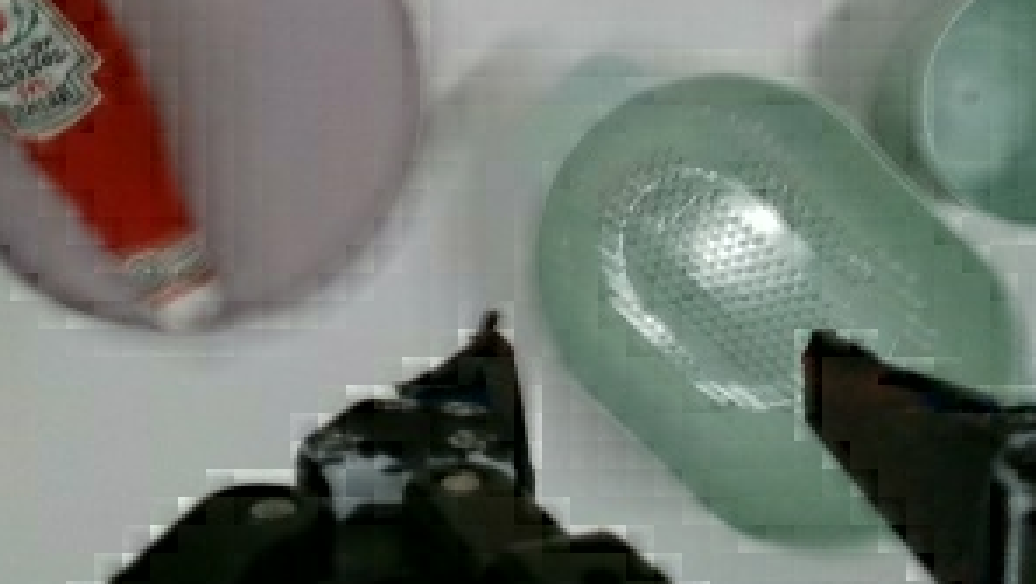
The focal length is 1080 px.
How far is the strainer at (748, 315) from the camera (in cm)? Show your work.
Actual size ~ 18.7 cm
Edges: (632, 432), (892, 173)
Apparent size = sqrt((892 - 632)**2 + (432 - 173)**2) = 367 px
Depth = focal length * actual size / apparent size = 1080 * 18.7 / 367 = 55.0 cm
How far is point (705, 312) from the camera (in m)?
0.570
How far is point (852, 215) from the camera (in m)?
0.554
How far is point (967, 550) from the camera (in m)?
0.131
